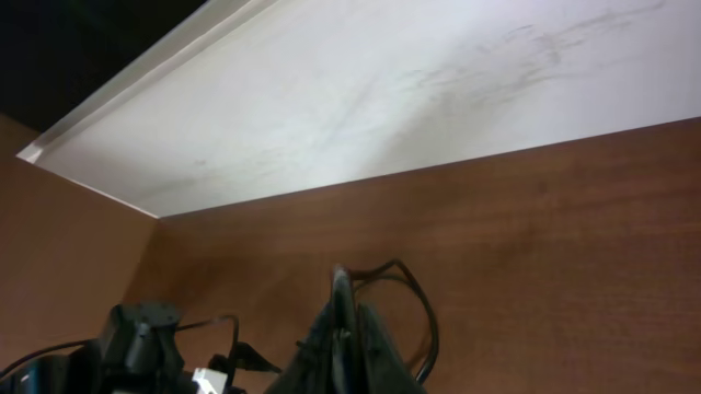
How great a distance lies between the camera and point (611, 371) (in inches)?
14.19

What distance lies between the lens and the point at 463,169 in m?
0.58

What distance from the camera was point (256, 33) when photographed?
1.428 feet

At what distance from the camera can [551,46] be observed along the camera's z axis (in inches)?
14.82

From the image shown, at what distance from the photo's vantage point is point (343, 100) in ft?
1.69

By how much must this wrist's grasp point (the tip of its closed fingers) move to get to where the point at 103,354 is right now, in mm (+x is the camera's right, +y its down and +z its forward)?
(-253, 130, 270)

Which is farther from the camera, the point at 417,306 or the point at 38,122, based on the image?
the point at 38,122

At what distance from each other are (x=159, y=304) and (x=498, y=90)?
19.52 inches

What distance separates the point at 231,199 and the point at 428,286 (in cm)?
60.2

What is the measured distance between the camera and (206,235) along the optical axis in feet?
3.15

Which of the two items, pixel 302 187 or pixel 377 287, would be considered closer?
pixel 377 287

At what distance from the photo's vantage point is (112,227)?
1.09m

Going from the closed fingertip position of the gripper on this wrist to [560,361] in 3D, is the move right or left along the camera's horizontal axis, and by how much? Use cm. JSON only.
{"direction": "right", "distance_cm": 23.4}

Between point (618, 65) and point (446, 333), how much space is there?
1.230ft

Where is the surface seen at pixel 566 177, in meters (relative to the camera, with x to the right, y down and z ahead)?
(0.295, -0.024, 0.476)

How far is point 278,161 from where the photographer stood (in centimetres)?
70.5

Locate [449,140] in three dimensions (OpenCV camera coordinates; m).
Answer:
(0.157, -0.084, 0.547)

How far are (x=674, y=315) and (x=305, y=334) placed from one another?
48.9 cm

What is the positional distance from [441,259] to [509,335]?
0.447ft

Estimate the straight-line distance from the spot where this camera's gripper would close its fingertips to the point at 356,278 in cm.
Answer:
51.9

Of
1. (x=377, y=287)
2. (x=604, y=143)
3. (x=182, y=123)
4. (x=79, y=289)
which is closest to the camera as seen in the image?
(x=604, y=143)

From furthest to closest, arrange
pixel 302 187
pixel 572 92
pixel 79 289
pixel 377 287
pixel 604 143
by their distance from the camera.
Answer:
pixel 79 289
pixel 302 187
pixel 377 287
pixel 604 143
pixel 572 92

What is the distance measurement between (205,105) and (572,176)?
0.56 metres

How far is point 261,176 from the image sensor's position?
2.558ft

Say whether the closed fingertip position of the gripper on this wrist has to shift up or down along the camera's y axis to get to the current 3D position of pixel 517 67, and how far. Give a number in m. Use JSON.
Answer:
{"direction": "up", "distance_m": 0.183}

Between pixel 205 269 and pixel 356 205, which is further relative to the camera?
pixel 205 269

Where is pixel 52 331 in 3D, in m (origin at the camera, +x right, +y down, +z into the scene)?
(-0.790, 0.363, 0.942)
